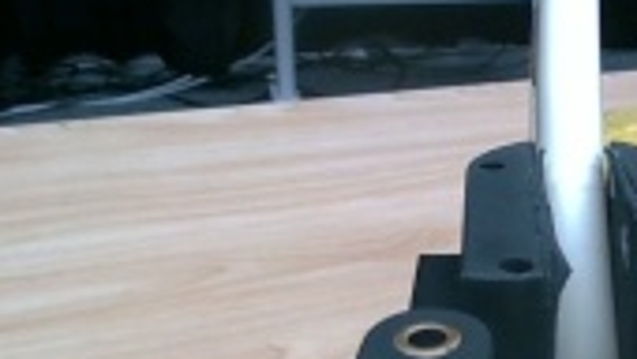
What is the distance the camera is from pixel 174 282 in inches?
15.31

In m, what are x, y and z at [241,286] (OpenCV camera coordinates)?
(-0.032, 0.048, 0.384)

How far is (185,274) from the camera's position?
39.4 cm

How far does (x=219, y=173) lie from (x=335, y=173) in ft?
0.208

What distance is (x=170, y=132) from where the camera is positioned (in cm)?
51.5

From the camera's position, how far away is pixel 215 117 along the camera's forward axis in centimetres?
53.0

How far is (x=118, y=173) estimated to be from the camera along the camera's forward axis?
0.476 metres

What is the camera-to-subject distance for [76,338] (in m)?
0.360

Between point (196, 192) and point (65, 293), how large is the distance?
9.4 centimetres

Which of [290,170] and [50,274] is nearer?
[50,274]

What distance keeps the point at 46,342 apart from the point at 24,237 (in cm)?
8.2

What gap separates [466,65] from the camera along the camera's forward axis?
85.61 inches

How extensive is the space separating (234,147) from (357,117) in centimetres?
8.2

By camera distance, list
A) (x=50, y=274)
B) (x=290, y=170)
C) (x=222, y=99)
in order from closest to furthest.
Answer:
(x=50, y=274), (x=290, y=170), (x=222, y=99)

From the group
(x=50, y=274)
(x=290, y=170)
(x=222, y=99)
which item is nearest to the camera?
(x=50, y=274)

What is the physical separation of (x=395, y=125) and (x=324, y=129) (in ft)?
0.147

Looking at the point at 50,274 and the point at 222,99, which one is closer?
the point at 50,274

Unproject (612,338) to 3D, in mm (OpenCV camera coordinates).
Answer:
(33, 18, 86)

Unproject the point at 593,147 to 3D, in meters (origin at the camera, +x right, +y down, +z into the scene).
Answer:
(0.036, -0.004, 0.102)

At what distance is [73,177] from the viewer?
47.2 centimetres

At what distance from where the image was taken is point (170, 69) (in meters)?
2.121

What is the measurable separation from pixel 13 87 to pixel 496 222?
82.76 inches
